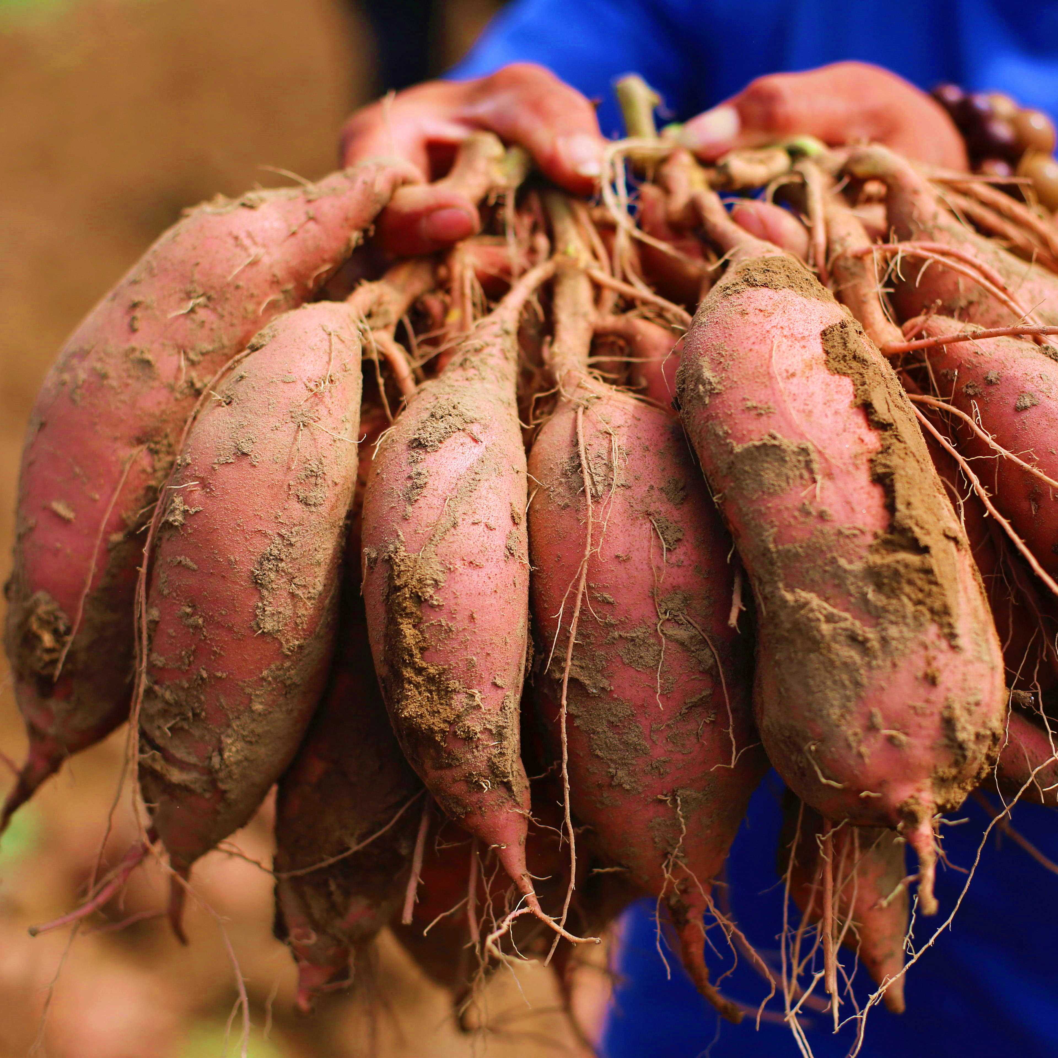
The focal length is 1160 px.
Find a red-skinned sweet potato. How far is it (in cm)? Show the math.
Pixel: (637, 630)
Edge pixels: (554, 193), (732, 1018)
Apparent span = sqrt((732 - 554)^2 + (1018 - 193)^2) = 844 px
Real span ≈ 25.0 cm
Distance = focal length * real span / apparent span = 1160 * 25.0 / 844 = 34.4 cm
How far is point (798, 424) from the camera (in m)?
0.326
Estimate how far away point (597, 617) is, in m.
0.342
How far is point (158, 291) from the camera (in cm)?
38.8
